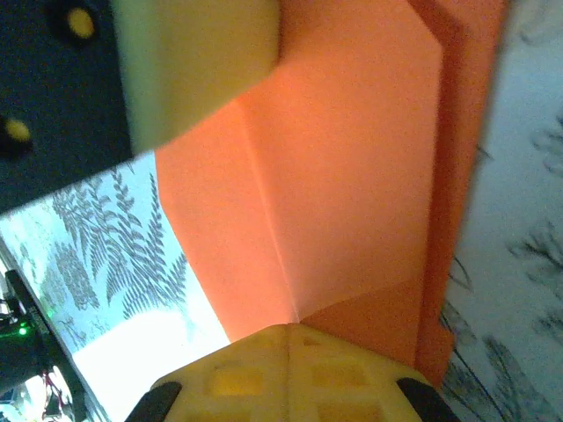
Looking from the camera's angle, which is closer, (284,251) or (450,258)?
(450,258)

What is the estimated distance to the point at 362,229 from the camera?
0.234 feet

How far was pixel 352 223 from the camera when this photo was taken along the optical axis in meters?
0.072

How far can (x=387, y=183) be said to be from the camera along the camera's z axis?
0.065 metres

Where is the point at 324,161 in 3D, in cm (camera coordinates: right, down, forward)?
(0.9, -1.1, 7.3)

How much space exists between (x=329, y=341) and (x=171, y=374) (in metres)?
0.035

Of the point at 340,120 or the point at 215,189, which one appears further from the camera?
the point at 215,189

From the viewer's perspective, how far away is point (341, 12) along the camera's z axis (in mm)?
62

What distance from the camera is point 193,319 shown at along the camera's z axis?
13.1 cm

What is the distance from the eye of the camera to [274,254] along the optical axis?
91mm

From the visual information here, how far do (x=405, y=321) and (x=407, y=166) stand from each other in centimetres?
3.2

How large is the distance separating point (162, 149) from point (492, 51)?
0.318ft

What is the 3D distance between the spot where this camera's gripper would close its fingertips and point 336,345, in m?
0.020

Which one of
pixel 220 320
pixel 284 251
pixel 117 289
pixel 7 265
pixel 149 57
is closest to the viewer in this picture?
pixel 149 57

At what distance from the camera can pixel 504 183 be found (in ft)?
0.171

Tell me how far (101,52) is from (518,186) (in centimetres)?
6.1

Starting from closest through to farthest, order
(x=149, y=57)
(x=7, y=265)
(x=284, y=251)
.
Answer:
(x=149, y=57), (x=284, y=251), (x=7, y=265)

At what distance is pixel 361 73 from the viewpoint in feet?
0.206

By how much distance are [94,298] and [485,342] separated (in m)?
0.220

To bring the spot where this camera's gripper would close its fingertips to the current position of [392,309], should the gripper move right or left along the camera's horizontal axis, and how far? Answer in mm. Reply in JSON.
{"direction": "right", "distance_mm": 21}

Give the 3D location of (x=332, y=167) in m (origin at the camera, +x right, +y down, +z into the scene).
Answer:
(0.010, -0.009, 0.072)

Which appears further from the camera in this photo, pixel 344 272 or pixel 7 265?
pixel 7 265

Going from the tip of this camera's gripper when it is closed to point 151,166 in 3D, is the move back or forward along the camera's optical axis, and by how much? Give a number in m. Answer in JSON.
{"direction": "forward", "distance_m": 0.030}

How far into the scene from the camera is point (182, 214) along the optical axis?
0.381 ft

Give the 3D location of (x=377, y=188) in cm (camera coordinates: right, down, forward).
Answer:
(1.8, -0.4, 6.7)

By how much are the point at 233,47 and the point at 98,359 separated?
0.870 ft

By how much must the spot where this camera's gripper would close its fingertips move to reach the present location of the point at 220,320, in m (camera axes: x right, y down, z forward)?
(-0.023, 0.002, 0.025)
